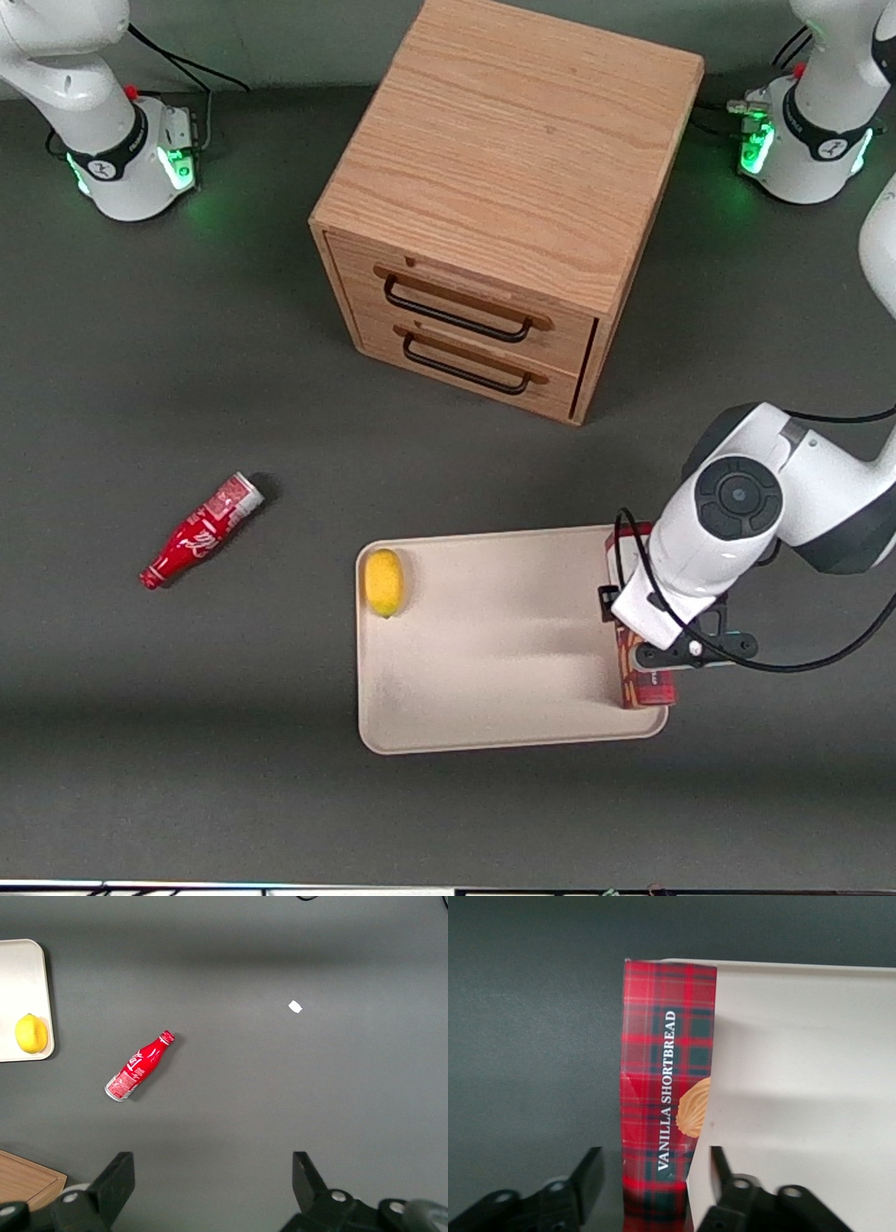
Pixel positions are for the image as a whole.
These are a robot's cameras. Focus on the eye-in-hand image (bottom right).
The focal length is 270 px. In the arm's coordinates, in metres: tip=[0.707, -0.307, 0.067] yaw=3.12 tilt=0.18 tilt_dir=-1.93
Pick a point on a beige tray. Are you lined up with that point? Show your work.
Beige tray: pixel (798, 1071)
Going straight down, the gripper lands at: (654, 1154)
Error right in the image ≈ 0.120 m
Error up in the image ≈ 0.048 m
Image right, in the arm's axes = (cos(yaw), sin(yaw)) = (cos(3.12), sin(3.12)) = (-1.000, 0.022)
Image up, in the arm's axes = (-sin(yaw), cos(yaw)) = (-0.022, -1.000)
Move = error right * image right + error up * image up = 0.120 * (-1.000, 0.022) + 0.048 * (-0.022, -1.000) = (-0.121, -0.045) m
New position = tip + move = (0.707, -0.307) + (-0.121, -0.045) = (0.586, -0.352) m
Distance to move = sqrt((-0.121)^2 + (-0.045)^2) = 0.129 m
Lined up (within 0.02 m)? 0.129 >= 0.02, so no
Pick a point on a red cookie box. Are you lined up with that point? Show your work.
Red cookie box: pixel (662, 1078)
Going straight down, the gripper lands at: (654, 1154)
Error right in the image ≈ 0.005 m
Error up in the image ≈ 0.047 m
Image right, in the arm's axes = (cos(yaw), sin(yaw)) = (cos(3.12), sin(3.12)) = (-1.000, 0.022)
Image up, in the arm's axes = (-sin(yaw), cos(yaw)) = (-0.022, -1.000)
Move = error right * image right + error up * image up = 0.005 * (-1.000, 0.022) + 0.047 * (-0.022, -1.000) = (-0.006, -0.047) m
New position = tip + move = (0.707, -0.307) + (-0.006, -0.047) = (0.701, -0.354) m
Distance to move = sqrt((-0.006)^2 + (-0.047)^2) = 0.047 m
Lined up (within 0.02 m)? 0.047 >= 0.02, so no
